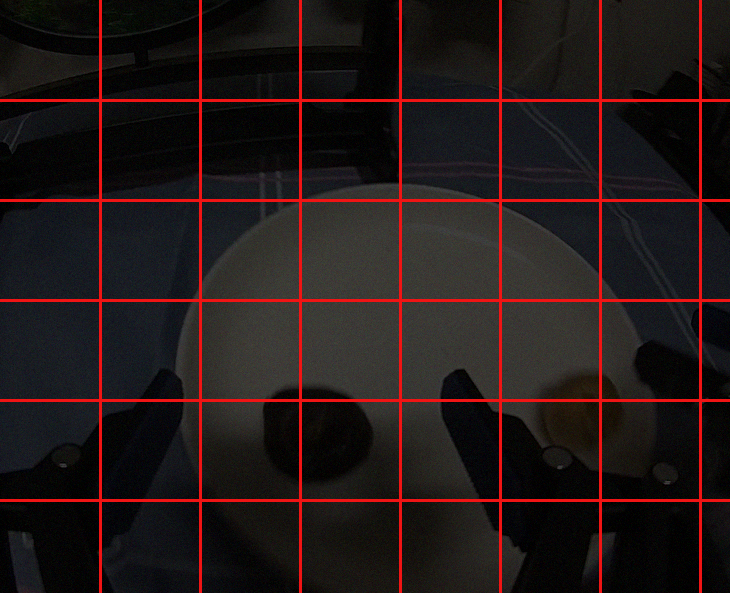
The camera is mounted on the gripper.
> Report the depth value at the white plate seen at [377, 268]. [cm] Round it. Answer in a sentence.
The depth is 25cm.
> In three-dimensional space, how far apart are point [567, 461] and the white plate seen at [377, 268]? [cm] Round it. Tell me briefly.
Approximately 19cm.
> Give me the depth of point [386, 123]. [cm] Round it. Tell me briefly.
About 29cm from the camera.
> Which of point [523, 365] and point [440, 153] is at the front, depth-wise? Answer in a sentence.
Point [523, 365] is closer.
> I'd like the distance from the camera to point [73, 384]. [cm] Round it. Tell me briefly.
Depth: 18cm.
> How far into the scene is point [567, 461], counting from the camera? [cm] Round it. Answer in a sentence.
Point [567, 461] sits about 8cm away.
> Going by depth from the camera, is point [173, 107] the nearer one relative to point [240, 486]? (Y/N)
N
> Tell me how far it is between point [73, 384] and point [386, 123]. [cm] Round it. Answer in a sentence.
My estimate is 27cm.
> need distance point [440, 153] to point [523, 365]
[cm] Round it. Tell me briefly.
Roughly 21cm in a straight line.
